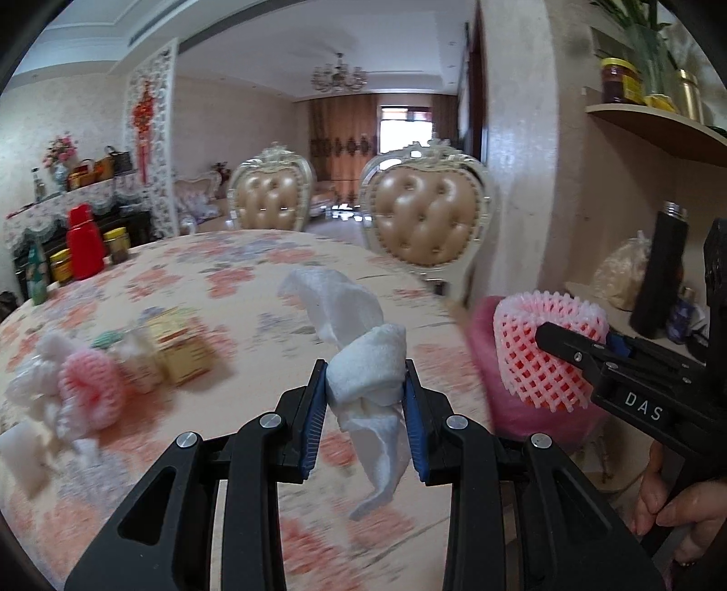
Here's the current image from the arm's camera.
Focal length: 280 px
- Which one is more in the foreground, the spot at pixel (540, 234) or the spot at pixel (169, 213)?
A) the spot at pixel (169, 213)
B) the spot at pixel (540, 234)
- B) the spot at pixel (540, 234)
- Depth-wise, which is further back, the spot at pixel (439, 71) or the spot at pixel (358, 314)?
A) the spot at pixel (439, 71)
B) the spot at pixel (358, 314)
- A) the spot at pixel (439, 71)
- Does the camera see the spot at pixel (383, 280) from a shorter distance than the spot at pixel (288, 201)?
A) No
B) Yes
- B) Yes
- How far is it from the spot at pixel (540, 234) over to the spot at pixel (169, 213)?
A) 9.38 m
B) 5.03 m
C) 17.48 m
D) 2.70 m
- D) 2.70 m
- I'd like to know the distance between the spot at pixel (383, 280) and the spot at pixel (296, 222).
A) 0.51 m
B) 0.93 m
- B) 0.93 m
